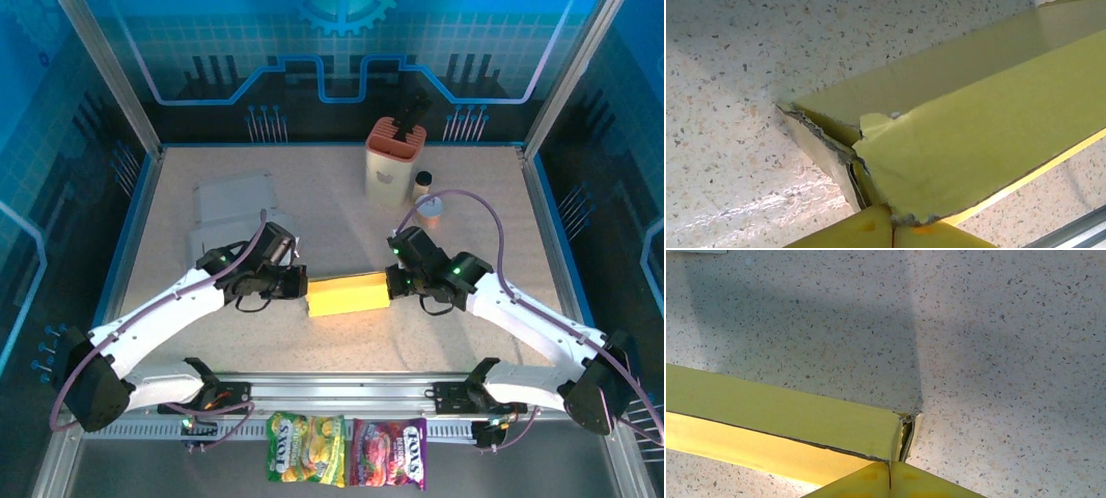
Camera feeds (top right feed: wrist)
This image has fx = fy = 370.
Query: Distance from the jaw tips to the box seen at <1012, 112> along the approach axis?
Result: around 2.7cm
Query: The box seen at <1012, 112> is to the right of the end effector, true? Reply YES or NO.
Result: YES
